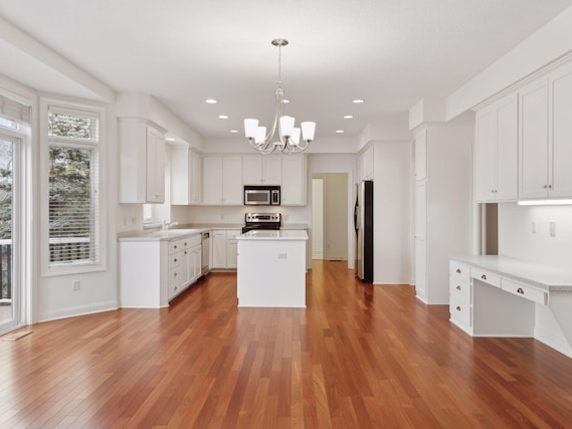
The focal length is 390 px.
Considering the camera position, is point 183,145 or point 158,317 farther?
point 183,145

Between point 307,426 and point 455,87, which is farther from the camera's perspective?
point 455,87

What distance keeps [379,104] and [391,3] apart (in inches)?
110

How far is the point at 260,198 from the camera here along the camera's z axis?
8088mm

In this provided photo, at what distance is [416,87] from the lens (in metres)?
4.75

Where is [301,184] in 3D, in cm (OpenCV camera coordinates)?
(31, -62, 809)

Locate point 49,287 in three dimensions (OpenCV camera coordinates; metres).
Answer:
(-2.67, 0.83, 4.47)

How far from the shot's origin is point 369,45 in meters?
3.53

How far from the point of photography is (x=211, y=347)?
3567mm

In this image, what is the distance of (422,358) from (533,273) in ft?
3.65

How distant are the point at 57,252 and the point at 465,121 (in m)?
5.30

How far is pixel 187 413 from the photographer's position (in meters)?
2.39

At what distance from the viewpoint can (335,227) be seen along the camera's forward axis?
9894 mm

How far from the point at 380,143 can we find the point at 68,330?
5.18 metres

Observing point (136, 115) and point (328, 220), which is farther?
point (328, 220)

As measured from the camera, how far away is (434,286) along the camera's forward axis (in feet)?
17.3

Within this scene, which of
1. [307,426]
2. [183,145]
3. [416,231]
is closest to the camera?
[307,426]

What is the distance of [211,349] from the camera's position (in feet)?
11.5

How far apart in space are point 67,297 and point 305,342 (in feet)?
9.42

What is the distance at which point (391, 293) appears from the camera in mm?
5920

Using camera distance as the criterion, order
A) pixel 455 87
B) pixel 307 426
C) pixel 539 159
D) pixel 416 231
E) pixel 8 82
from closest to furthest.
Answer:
pixel 307 426 → pixel 539 159 → pixel 8 82 → pixel 455 87 → pixel 416 231

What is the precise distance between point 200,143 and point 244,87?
3.27 m

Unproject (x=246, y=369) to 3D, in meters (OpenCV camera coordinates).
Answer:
(-0.30, 1.20, 3.07)
